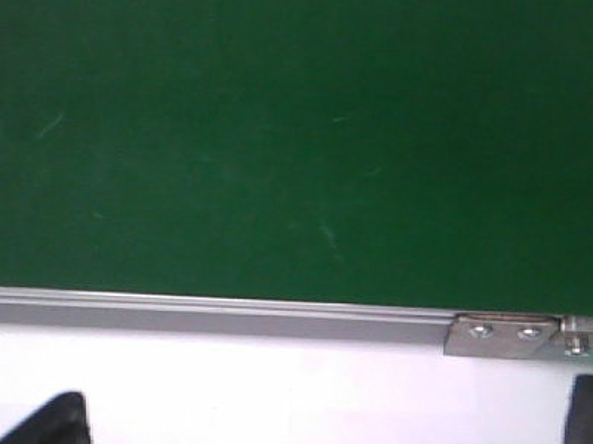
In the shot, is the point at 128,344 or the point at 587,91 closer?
the point at 587,91

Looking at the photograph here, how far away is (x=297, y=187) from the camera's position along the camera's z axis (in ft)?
0.83

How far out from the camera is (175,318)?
255 mm

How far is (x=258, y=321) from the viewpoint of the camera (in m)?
0.25

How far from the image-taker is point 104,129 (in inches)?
10.51

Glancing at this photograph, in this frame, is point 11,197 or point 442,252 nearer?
point 442,252

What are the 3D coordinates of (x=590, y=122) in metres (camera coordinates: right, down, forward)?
(0.101, -0.034, 0.247)

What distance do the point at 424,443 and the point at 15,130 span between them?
195 millimetres

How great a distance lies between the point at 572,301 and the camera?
0.748 ft

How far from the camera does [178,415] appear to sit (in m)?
0.30

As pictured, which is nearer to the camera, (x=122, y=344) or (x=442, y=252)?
(x=442, y=252)

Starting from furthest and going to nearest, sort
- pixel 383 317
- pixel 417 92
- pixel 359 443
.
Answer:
1. pixel 359 443
2. pixel 417 92
3. pixel 383 317

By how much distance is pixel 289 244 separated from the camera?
0.25 meters

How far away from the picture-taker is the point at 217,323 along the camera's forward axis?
0.847 feet

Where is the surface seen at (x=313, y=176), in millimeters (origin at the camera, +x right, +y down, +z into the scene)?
(6, -16, 252)

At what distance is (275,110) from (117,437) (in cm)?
14.9

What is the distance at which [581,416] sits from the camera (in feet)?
0.35

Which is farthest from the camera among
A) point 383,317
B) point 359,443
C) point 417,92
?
point 359,443

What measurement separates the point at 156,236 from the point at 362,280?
73mm

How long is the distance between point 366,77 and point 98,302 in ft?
0.40

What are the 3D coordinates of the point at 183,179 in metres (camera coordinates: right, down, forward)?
(-0.040, -0.015, 0.258)

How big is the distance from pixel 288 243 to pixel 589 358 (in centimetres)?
13.7

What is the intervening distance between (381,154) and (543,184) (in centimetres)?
5.6
